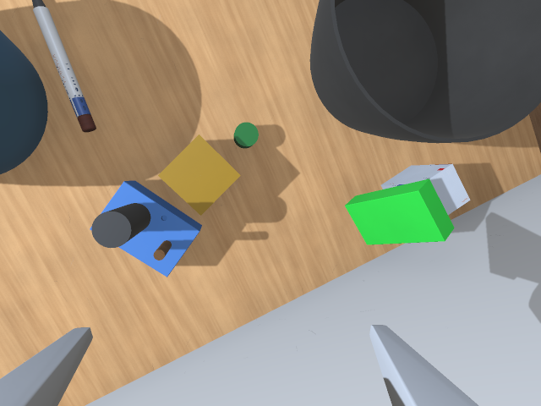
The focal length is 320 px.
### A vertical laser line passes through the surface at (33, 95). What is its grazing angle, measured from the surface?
Approx. 8°

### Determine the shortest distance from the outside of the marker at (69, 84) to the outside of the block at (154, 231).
Approx. 0.062m

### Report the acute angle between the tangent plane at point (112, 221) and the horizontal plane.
Approx. 0°

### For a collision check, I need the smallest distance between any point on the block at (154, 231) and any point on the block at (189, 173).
Approx. 0.015m

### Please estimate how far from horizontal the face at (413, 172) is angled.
Approx. 90°

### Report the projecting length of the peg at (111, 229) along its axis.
Approx. 0.067m

